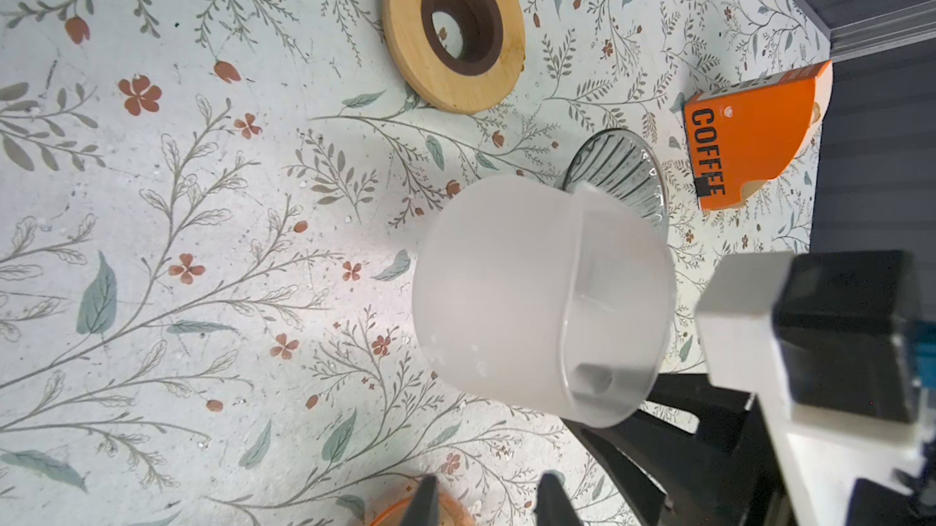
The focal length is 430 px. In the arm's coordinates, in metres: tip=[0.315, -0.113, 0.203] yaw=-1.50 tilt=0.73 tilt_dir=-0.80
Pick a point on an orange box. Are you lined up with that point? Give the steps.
Orange box: pixel (749, 127)
Going straight down, the gripper lands at: (295, 343)
Gap right in the picture: about 0.396 m
Gap up in the picture: about 0.157 m
Picture right, in the arm's axes = (cos(yaw), sin(yaw)) = (cos(-1.50), sin(-1.50)) = (0.071, -0.997)
Picture up, in the arm's axes = (-sin(yaw), cos(yaw)) = (0.997, 0.071)
Move = gap right * picture right + gap up * picture up = 0.396 * (0.071, -0.997) + 0.157 * (0.997, 0.071) = (0.185, -0.384) m
New position = tip + move = (0.315, -0.113) + (0.185, -0.384) = (0.500, -0.497) m
Length of the move = sqrt(0.185^2 + (-0.384)^2) = 0.426 m
Lined up (within 0.02 m)? 0.426 >= 0.02, so no
